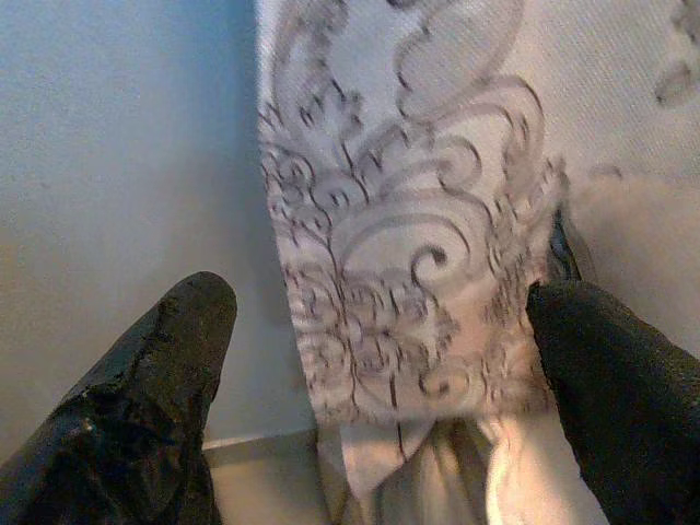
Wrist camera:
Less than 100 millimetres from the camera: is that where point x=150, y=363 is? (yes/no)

Yes.

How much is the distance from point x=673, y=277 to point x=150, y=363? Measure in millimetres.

The distance is about 213 millimetres.

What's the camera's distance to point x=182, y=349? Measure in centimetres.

I'd estimate 7.4 centimetres.

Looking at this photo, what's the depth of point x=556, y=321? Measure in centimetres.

9.1 centimetres or so.

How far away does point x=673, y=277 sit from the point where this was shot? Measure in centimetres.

About 19.3 centimetres from the camera.

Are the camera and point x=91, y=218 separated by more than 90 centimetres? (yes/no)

No.

